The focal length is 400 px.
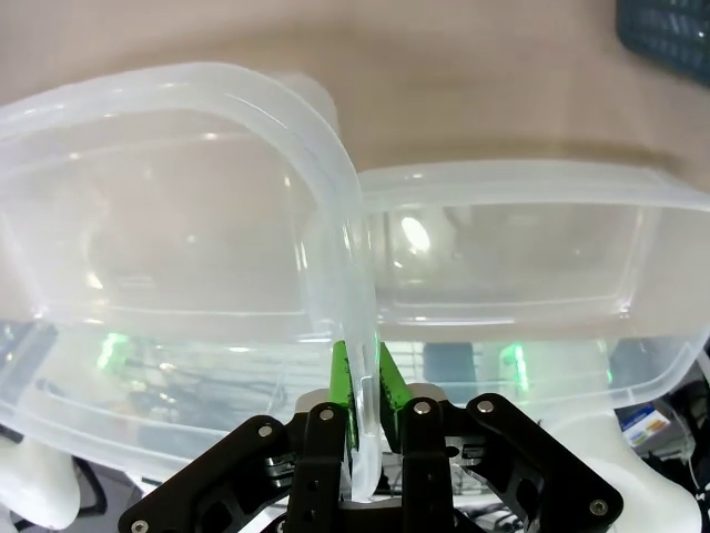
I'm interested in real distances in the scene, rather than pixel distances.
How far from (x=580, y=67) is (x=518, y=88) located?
5.3 cm

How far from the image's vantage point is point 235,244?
1.095ft

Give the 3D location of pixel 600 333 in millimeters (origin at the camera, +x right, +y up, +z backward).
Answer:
(265, -63, -377)

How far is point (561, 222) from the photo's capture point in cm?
31.2

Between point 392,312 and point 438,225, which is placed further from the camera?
point 392,312

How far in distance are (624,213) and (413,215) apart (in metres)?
0.192

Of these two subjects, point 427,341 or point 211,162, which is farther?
point 427,341

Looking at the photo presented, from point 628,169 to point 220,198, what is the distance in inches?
13.34

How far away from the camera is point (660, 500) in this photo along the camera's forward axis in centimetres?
29.6

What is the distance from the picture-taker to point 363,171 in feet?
0.992

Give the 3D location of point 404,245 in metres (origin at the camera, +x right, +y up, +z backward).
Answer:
(0.041, 0.025, -0.339)

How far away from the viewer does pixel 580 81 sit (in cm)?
24.0

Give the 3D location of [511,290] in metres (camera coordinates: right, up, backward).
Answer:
(0.147, -0.014, -0.359)

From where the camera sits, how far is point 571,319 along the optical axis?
1.227 feet

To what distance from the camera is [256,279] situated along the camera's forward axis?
13.84 inches

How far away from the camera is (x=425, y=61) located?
0.248 m

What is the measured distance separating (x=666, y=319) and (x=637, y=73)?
11.14 inches

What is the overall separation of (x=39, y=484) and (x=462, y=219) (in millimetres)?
632

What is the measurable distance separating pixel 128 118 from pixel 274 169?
13.6cm

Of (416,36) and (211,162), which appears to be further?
(211,162)

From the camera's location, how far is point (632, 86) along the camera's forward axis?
0.765 feet
